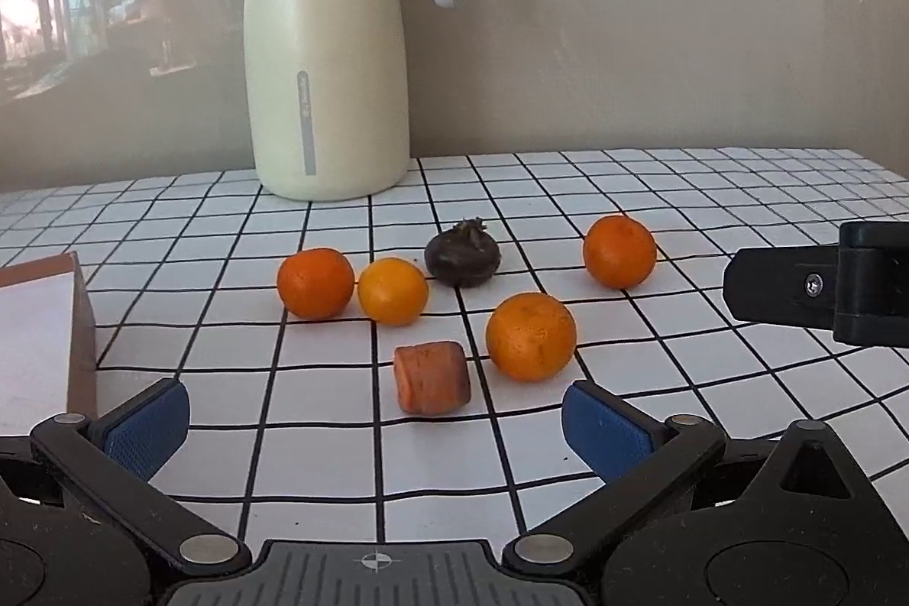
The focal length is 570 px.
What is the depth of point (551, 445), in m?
0.207
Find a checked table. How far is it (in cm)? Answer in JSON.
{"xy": [720, 208], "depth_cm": 40.6}
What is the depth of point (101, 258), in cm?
38.4
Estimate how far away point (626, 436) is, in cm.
10.1
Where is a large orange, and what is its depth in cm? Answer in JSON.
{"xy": [530, 336], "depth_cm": 23.0}
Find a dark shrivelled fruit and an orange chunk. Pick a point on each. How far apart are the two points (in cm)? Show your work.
Dark shrivelled fruit: at (461, 257), depth ≈ 31.5 cm
Orange chunk: at (431, 377), depth ≈ 21.6 cm
Offset across the image ≈ 5.1 cm
Depth offset = 31.5 - 21.6 = 9.9 cm
Straight-line distance = √(offset across the image² + depth offset²) = √(5.1² + 9.9²) = 11.1 cm
